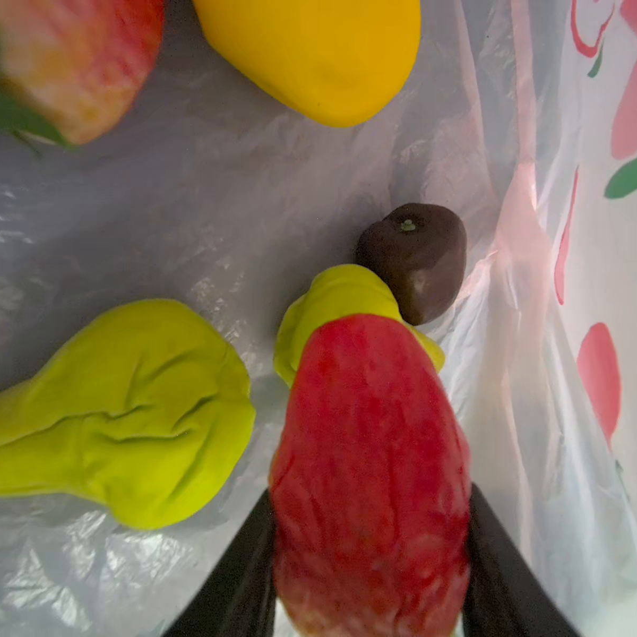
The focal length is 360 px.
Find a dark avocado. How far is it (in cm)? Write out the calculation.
Position in the image: (416, 259)
Edge pixels: (387, 215), (456, 297)
Size in the image = √((456 - 387)² + (297 - 215)²) = 107 px
Real size ≈ 5.4 cm
Distance from the camera = focal length · real size / size in the image = 360 · 5.4 / 107 = 18.2 cm
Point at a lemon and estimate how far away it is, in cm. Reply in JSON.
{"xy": [317, 56], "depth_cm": 10.5}
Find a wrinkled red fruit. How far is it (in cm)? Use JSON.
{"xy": [369, 429], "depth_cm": 7.7}
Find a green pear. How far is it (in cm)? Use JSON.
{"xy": [108, 408], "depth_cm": 9.7}
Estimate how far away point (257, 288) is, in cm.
16.7
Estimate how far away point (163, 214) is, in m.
0.132
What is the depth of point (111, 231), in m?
0.123
